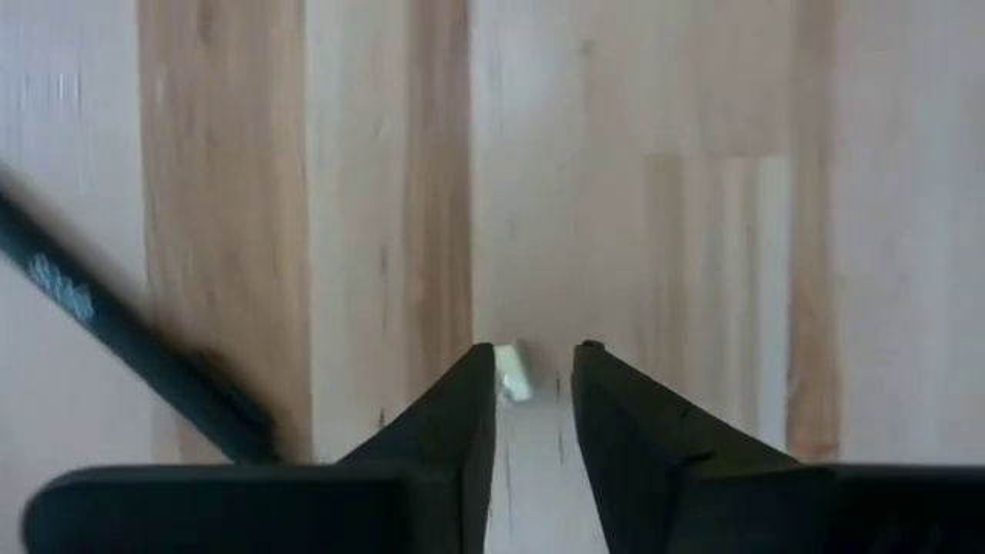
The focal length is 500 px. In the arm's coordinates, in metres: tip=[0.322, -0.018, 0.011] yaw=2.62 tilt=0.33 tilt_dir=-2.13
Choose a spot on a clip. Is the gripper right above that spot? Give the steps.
Clip: pixel (513, 374)
Going straight down, the gripper lands at: (532, 350)
Gap right in the picture ≈ -0.005 m
Gap up in the picture ≈ -0.007 m
Picture right, in the arm's axes = (cos(yaw), sin(yaw)) = (cos(2.62), sin(2.62)) = (-0.867, 0.498)
Picture up, in the arm's axes = (-sin(yaw), cos(yaw)) = (-0.498, -0.867)
Move = gap right × picture right + gap up × picture up = -0.005 × (-0.867, 0.498) + (-0.007) × (-0.498, -0.867) = (0.008, 0.004) m
Goal = tip + move = (0.322, -0.018) + (0.008, 0.004) = (0.330, -0.014) m
Length of the move = √(0.008² + 0.004²) = 0.009 m
Lined up (within 0.02 m)? 0.009 < 0.02, so yes
